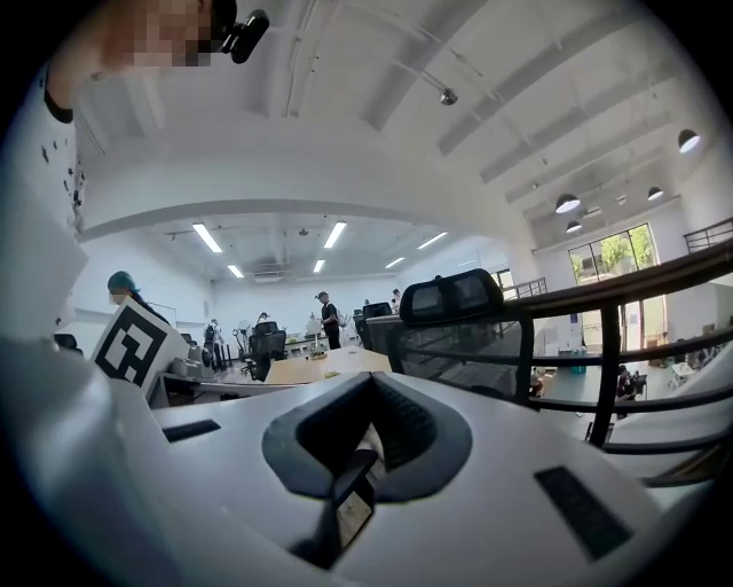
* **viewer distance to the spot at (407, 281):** 553 cm
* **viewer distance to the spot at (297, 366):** 115 cm
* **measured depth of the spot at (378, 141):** 197 cm
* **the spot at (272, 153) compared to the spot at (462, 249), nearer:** the spot at (272, 153)
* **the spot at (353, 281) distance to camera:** 538 cm
